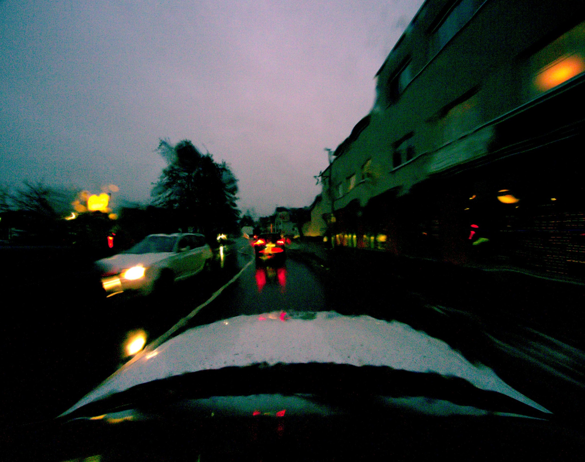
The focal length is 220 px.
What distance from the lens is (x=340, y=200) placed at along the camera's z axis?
1966 centimetres

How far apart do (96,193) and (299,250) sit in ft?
70.0

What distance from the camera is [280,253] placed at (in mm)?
12712

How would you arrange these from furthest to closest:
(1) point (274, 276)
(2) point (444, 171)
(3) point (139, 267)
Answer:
1. (1) point (274, 276)
2. (2) point (444, 171)
3. (3) point (139, 267)

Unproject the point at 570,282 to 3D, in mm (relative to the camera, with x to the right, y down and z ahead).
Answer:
(5935, 1133, 4742)

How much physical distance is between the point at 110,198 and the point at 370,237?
25.6 meters

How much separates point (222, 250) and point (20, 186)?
22.9m

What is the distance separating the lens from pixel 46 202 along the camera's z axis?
656 inches

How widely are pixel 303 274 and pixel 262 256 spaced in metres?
5.23

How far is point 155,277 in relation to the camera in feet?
16.1

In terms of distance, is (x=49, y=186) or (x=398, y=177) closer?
(x=398, y=177)

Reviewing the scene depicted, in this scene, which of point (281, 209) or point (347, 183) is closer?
point (347, 183)

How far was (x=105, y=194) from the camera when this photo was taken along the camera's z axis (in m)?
22.2

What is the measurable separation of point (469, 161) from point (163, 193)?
36748mm

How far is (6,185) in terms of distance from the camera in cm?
1591

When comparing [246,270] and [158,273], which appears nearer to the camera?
[158,273]

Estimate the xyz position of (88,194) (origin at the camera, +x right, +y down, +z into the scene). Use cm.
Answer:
(-2069, -345, 2175)

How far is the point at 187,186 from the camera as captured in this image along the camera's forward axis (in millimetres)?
35235

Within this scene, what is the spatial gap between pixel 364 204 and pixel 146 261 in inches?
498

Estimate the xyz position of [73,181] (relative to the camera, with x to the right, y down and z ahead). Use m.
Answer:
(-17.74, -3.77, 17.44)

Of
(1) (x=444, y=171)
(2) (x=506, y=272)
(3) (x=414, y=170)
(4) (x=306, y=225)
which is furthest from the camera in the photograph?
(4) (x=306, y=225)

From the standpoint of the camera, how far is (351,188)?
17.7 m

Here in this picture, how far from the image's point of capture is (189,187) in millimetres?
35456
